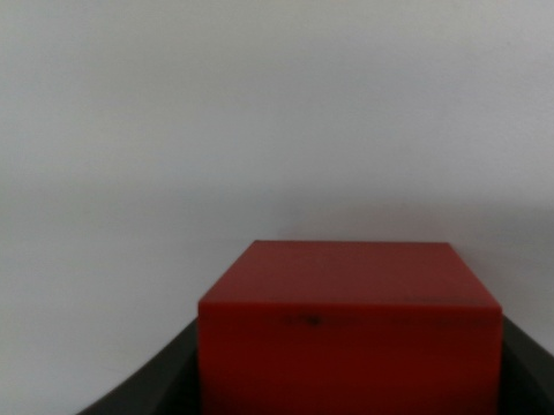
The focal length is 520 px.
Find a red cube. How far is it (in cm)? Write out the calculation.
Pixel: (350, 325)
Edge pixels: (197, 327), (501, 327)
Size in the image = 501 - 197 = 304 px
Physical size ≈ 5.5 cm
Distance from the camera = focal length × physical size / size in the image = 520 × 5.5 / 304 = 9.4 cm
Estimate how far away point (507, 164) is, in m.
0.13
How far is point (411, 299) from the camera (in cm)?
9.5
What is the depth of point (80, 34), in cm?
14.2
